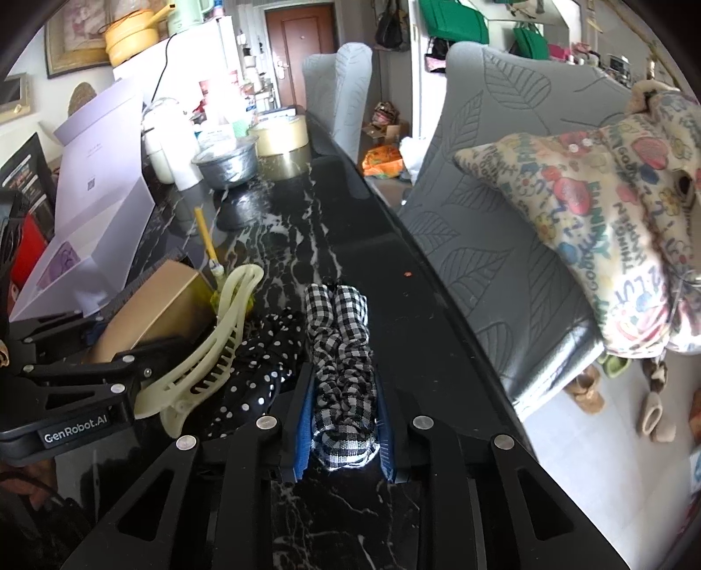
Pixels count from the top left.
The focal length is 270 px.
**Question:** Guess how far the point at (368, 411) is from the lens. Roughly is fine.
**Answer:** about 10cm

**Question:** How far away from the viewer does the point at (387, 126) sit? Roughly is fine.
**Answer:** about 186cm

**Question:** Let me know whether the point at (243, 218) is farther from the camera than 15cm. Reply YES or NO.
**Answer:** YES

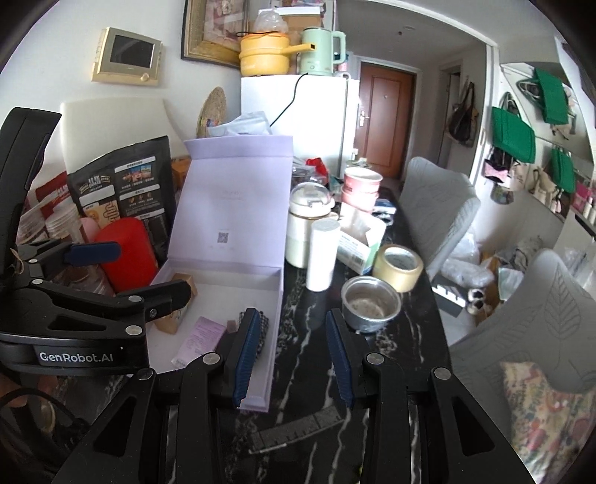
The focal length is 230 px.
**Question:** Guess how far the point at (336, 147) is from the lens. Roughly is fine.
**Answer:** about 90cm

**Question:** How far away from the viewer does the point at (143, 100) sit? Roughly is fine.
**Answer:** about 42cm

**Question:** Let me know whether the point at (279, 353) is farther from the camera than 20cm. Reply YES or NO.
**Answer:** YES

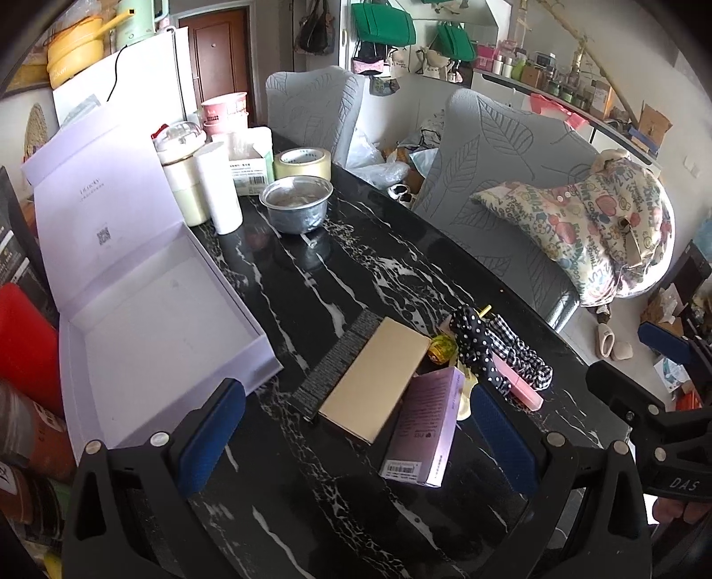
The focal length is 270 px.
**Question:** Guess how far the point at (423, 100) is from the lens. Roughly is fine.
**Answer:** about 173cm

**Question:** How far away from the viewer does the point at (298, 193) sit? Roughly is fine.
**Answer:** about 38cm

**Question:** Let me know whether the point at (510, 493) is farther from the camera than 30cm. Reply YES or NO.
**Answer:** NO

